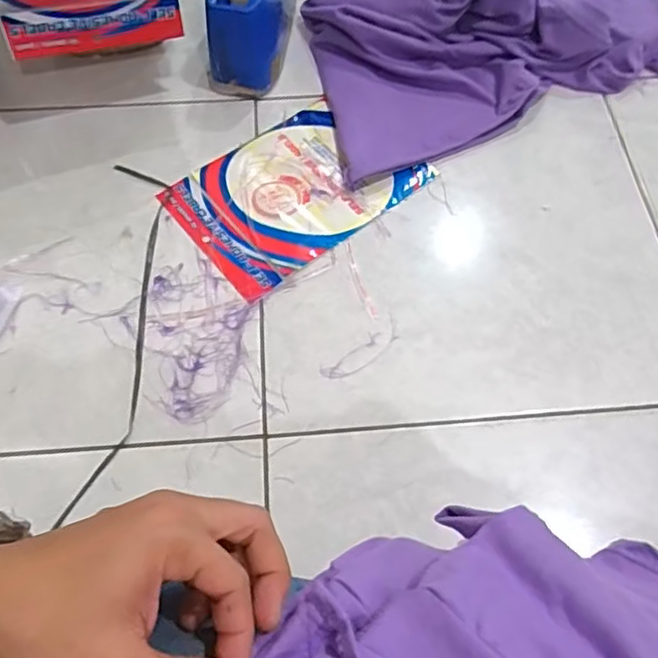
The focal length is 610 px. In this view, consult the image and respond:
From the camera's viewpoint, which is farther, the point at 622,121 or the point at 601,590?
the point at 622,121

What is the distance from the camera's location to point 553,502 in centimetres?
48.1

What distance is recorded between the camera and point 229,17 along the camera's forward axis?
616 mm

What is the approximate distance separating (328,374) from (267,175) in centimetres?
23.0

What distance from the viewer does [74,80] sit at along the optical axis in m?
0.699

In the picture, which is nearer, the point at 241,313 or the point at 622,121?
the point at 241,313

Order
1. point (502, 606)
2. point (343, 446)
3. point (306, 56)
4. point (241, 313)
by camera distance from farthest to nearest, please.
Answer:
point (306, 56), point (241, 313), point (343, 446), point (502, 606)

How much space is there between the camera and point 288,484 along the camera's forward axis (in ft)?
1.640

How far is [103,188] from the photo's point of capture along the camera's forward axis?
0.632 meters

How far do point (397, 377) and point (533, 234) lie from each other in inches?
8.08

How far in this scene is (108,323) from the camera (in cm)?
56.1

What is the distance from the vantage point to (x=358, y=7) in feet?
2.152

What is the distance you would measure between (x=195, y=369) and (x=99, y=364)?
8.6 cm

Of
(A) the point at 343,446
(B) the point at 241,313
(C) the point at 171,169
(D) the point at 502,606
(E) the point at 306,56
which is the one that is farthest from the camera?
(E) the point at 306,56

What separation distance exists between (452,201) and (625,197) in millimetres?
174

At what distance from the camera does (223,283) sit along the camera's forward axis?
58.4 cm

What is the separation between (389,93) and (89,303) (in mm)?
382

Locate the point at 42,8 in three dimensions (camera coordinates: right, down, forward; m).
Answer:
(-0.267, -0.298, 0.568)

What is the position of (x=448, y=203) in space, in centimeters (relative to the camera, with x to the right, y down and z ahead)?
(12.2, -12.8, 62.2)

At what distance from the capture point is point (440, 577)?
0.288 m

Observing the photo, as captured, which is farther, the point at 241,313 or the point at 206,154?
the point at 206,154

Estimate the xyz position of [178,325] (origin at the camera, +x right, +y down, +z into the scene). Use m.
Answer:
(-0.138, -0.003, 0.562)

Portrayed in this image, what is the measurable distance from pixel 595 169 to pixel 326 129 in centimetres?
28.5
